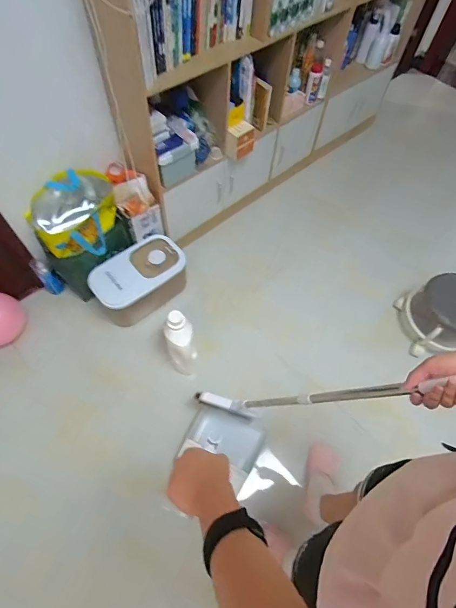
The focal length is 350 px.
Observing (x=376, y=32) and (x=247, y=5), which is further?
(x=376, y=32)

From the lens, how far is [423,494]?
1.192 feet

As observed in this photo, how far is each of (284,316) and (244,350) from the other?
286mm

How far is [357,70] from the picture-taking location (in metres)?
1.730

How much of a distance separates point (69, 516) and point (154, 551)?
1.226ft

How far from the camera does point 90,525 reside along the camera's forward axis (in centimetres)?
141.2

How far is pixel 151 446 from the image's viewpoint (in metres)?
1.631

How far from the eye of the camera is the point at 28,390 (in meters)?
1.527

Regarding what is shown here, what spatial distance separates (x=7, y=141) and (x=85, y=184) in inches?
23.09

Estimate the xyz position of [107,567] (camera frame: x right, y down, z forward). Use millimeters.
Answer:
(-461, 1012, 1343)

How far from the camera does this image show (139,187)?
124.6 cm

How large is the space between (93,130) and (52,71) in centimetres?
24.9

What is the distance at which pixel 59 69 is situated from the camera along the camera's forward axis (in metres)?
1.308

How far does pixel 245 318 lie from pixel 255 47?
3.503 feet

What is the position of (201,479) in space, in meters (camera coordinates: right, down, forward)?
(-0.037, 0.245, 0.488)

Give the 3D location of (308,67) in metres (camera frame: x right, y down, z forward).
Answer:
(0.355, -1.041, 1.539)

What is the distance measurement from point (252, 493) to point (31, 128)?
2057 mm

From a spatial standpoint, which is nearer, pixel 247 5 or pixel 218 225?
pixel 247 5

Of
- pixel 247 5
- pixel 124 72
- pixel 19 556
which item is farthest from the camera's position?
pixel 19 556

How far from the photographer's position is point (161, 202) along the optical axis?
1.350m

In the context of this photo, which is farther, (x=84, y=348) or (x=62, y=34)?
(x=84, y=348)

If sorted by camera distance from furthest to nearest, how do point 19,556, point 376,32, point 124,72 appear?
point 376,32, point 19,556, point 124,72

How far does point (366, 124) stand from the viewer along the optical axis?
214.8cm
